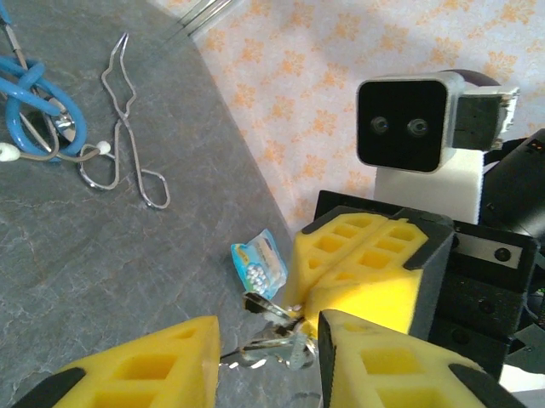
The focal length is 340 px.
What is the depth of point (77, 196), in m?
0.276
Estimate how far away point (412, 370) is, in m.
0.065
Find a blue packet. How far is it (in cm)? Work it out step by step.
Position in the image: (261, 269)
Endpoints: (249, 242), (273, 295)
Span in the image = sqrt((273 - 249)^2 + (295 - 242)^2) = 58 px
Actual span: about 8.1 cm
Distance = focal length * actual span / span in the image = 340 * 8.1 / 58 = 47.5 cm
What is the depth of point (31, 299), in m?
0.210
